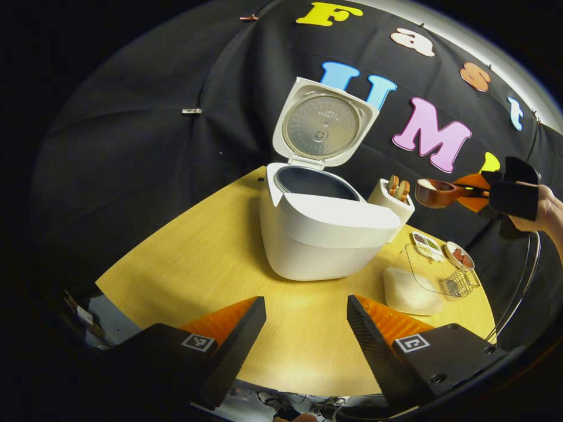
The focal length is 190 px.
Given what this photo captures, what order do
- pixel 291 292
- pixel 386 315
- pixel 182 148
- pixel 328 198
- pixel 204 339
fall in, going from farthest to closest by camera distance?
1. pixel 182 148
2. pixel 291 292
3. pixel 328 198
4. pixel 386 315
5. pixel 204 339

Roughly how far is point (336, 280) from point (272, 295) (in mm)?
153

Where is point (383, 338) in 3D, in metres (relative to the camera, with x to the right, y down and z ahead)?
(0.053, 0.080, 0.069)

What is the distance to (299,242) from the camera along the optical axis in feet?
0.869

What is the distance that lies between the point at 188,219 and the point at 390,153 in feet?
2.573

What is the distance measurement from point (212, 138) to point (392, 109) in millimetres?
796

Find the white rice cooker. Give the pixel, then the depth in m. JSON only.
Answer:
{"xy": [326, 237], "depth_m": 0.253}

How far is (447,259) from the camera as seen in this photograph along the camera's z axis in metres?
0.523

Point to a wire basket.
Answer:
[458,282]

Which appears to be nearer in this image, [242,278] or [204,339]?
[204,339]

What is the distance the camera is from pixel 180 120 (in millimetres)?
633

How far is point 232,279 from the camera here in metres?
0.322

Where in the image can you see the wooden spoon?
(437, 192)

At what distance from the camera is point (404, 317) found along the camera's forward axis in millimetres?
85

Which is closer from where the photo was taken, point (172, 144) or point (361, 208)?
point (361, 208)

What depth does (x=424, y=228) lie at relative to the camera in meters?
0.751

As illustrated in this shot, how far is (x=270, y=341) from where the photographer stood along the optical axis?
0.750ft

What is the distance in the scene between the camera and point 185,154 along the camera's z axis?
759 millimetres

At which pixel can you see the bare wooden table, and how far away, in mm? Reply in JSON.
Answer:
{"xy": [203, 264], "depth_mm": 333}

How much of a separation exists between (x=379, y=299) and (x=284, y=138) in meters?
0.494

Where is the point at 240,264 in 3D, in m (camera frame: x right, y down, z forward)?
(-0.084, 0.120, 0.359)

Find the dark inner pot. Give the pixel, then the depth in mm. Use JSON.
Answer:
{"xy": [315, 182], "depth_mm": 475}
